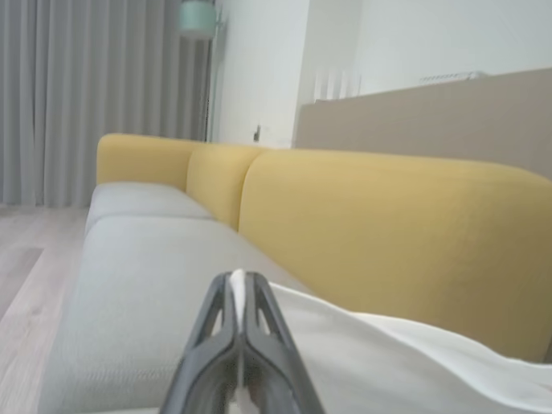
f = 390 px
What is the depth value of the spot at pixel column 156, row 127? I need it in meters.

3.517 m

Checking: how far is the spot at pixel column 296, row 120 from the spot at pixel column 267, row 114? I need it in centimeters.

34.6 cm

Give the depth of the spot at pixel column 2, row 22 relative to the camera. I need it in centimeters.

296.6 cm

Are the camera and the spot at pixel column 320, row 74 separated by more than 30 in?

Yep

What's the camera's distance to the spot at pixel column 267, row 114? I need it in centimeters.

226.9 cm

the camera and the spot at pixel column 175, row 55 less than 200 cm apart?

Nope

